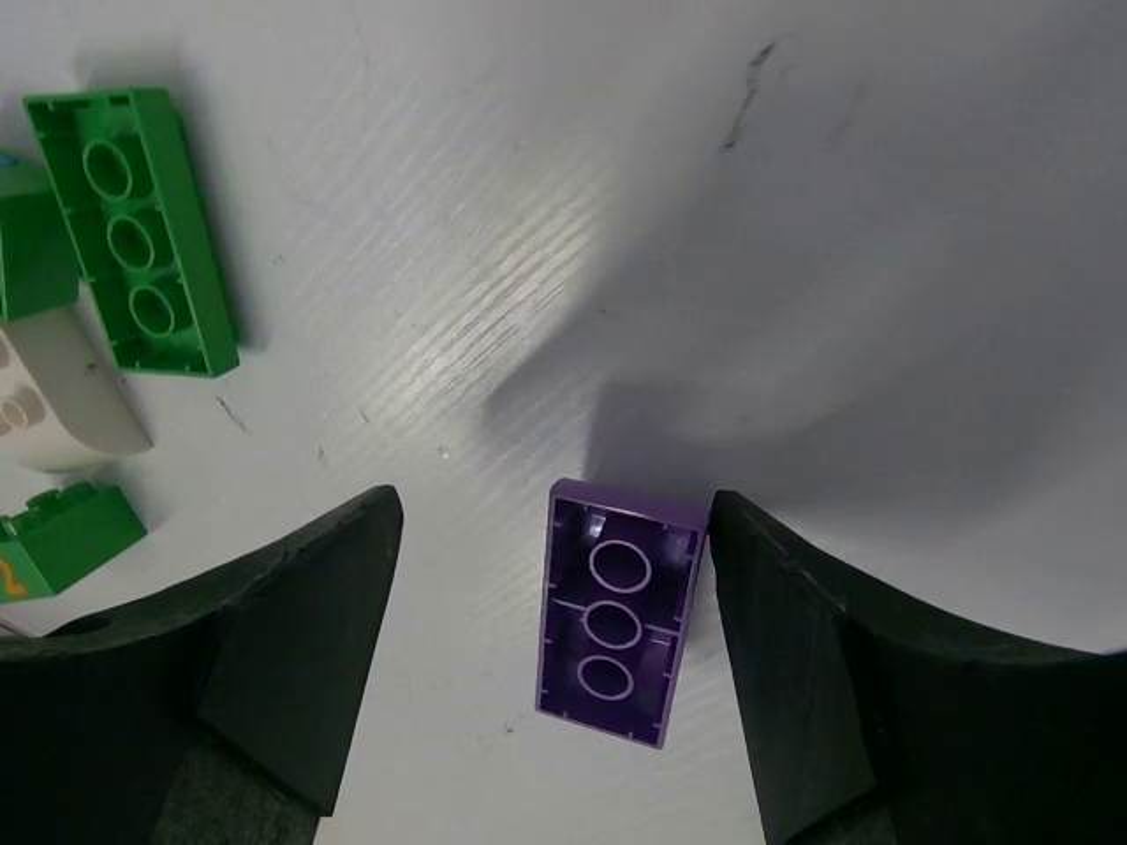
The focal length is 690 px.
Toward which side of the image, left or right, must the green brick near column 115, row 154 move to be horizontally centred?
right
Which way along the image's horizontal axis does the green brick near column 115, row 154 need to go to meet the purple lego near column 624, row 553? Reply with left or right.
right
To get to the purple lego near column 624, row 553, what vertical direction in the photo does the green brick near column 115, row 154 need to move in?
down
